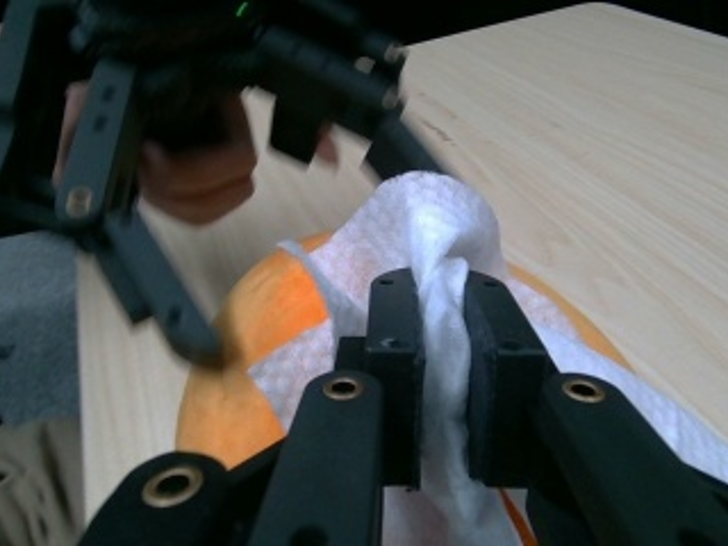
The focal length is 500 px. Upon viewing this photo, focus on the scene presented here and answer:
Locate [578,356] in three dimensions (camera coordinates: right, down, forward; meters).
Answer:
(0.042, 0.016, 0.095)

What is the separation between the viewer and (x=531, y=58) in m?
0.47

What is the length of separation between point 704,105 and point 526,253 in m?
0.24

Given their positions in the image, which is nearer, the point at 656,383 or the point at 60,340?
the point at 656,383

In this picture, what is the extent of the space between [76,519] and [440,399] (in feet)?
0.94

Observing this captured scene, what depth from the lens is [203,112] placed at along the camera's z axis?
17.1 centimetres

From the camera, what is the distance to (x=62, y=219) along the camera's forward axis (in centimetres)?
11.2

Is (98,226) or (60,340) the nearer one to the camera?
(98,226)

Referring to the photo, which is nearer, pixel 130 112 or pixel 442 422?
pixel 442 422

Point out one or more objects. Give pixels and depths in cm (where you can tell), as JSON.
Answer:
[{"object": "fruit", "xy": [267, 312]}, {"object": "white wipe", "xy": [437, 233], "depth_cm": 11.1}]

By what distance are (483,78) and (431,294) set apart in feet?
1.34

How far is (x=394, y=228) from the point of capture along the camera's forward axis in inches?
4.95

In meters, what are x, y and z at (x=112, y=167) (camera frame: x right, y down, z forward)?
(-0.060, -0.025, 0.121)

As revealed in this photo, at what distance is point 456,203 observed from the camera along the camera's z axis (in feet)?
0.42

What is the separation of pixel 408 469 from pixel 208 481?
1.22 inches

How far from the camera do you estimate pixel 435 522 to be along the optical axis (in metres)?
0.08

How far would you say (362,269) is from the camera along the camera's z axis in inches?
4.98

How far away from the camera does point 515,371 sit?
70 millimetres
